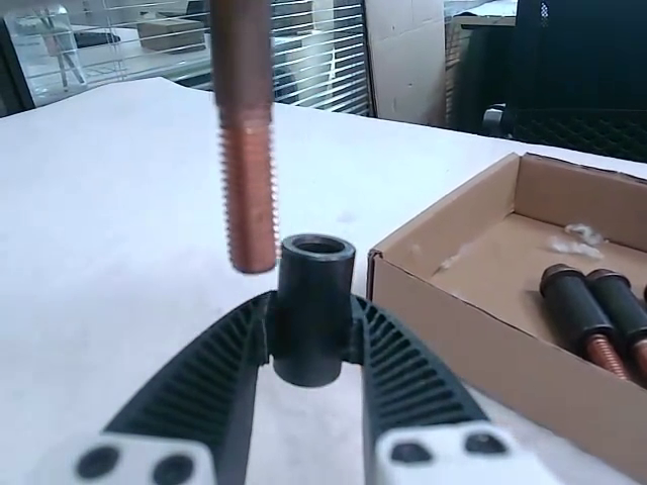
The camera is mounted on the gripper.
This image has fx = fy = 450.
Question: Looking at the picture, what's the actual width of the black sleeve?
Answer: 20 millimetres.

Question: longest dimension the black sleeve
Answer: 42 millimetres.

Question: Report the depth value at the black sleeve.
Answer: 113 millimetres.

